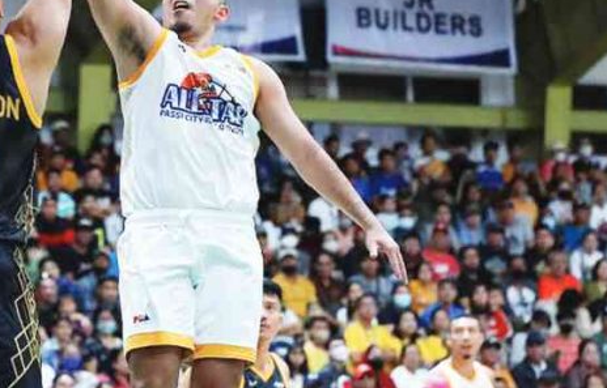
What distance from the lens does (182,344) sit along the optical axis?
751cm

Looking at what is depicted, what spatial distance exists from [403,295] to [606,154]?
741 cm

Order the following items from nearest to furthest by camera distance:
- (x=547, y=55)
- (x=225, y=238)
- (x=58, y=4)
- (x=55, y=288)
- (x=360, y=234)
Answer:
(x=58, y=4) < (x=225, y=238) < (x=55, y=288) < (x=360, y=234) < (x=547, y=55)

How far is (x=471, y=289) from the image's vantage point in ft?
73.8

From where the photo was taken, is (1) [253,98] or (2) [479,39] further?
(2) [479,39]

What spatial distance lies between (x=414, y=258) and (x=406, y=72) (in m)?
4.18

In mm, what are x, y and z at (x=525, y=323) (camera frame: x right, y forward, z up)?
(2545, 22319, -1488)

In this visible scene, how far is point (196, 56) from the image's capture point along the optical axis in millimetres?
7805

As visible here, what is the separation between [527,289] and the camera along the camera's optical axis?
75.0 feet

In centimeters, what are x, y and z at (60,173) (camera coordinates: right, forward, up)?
(-277, 2180, 24)

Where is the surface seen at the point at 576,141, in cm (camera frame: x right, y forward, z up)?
(386, 2749, 75)

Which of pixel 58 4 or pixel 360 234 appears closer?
pixel 58 4

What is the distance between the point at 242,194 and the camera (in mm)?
7737

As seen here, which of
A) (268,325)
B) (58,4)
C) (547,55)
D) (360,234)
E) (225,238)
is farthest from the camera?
(547,55)

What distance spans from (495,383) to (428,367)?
1.04 m

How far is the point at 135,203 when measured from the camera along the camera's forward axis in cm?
770

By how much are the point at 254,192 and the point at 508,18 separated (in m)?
18.5

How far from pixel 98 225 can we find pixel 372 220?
13.3 metres

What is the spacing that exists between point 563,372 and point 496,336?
904 mm

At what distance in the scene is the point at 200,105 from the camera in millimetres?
7679

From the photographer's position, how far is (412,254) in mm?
22246

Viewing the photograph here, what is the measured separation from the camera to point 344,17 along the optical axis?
81.0 ft

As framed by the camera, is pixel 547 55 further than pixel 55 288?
Yes
